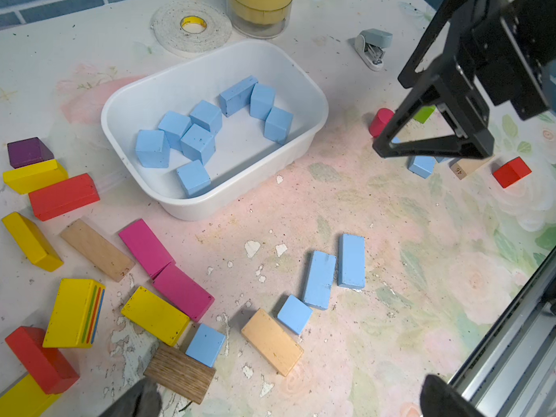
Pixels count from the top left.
Question: If I stand where the camera is, which way do I move my hand to go from the yellow block seen at [13, 412] to the small blue block seen at [205, 347], right or left?
Answer: Right.

Question: Pushing a blind up over this picture from the bottom, which disappears first: the yellow block seen at [13, 412] or the small blue block seen at [205, 347]?
Answer: The yellow block.

Question: Does a push to the right in the image carry the small blue block seen at [205, 347] toward or away from the yellow block seen at [13, 412]?
Answer: Away from.

